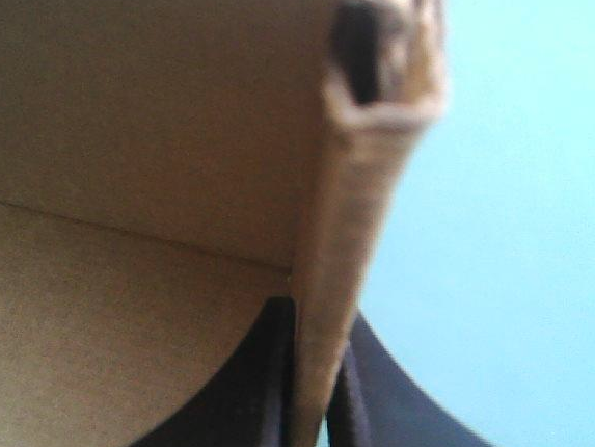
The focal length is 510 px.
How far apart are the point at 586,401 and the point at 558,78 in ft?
0.64

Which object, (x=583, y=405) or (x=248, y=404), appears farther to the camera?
(x=583, y=405)

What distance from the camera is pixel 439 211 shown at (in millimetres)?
262

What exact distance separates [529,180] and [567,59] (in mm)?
106

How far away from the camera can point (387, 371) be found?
3.45 inches

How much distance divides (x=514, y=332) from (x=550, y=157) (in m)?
0.11

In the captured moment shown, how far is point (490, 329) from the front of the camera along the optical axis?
0.765 feet

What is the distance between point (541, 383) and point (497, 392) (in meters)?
0.02

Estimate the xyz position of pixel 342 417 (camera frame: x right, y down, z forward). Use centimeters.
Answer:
(0.7, 3.2, 8.7)

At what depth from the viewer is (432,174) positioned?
27.3 cm

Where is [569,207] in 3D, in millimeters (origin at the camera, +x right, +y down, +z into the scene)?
(142, -9, 268)

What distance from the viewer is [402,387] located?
0.08 m

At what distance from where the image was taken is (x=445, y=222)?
259mm

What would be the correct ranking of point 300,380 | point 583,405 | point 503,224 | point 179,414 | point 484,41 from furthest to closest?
point 484,41
point 503,224
point 583,405
point 300,380
point 179,414

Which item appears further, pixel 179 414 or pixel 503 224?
pixel 503 224

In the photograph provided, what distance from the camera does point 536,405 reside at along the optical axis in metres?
0.22

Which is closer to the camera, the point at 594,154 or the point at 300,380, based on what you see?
the point at 300,380

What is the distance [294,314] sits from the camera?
0.11 meters

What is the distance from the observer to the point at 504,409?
0.22 meters

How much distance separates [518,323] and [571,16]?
23.4cm

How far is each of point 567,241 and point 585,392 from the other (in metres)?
0.07

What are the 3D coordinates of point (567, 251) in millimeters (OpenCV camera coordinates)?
(133, 13, 255)

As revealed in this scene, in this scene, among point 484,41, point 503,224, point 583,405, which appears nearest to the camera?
point 583,405
